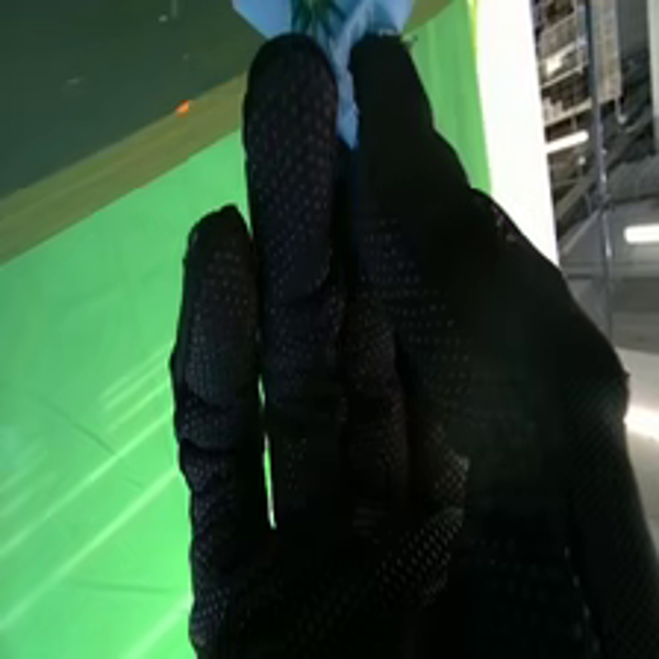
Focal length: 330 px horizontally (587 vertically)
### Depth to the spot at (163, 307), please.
46.1 centimetres

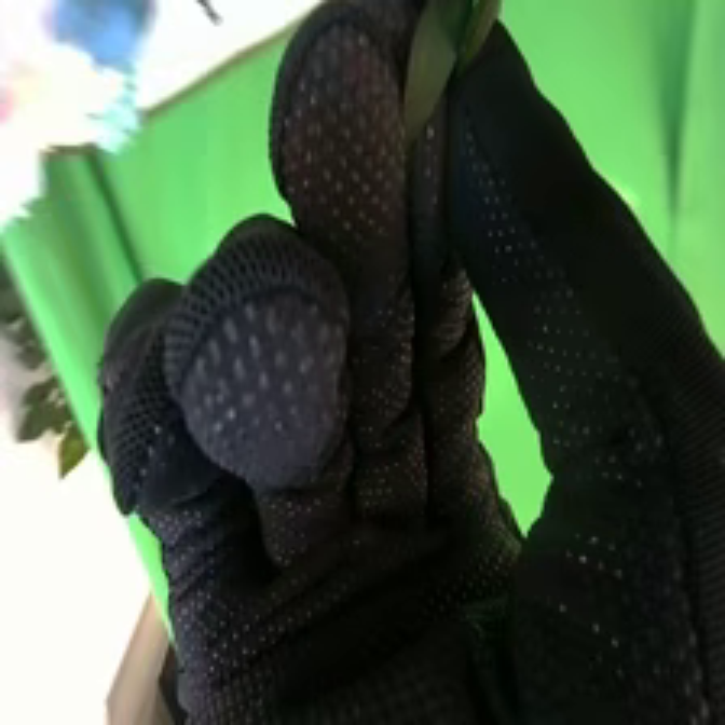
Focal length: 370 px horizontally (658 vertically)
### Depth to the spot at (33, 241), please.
86.4 centimetres

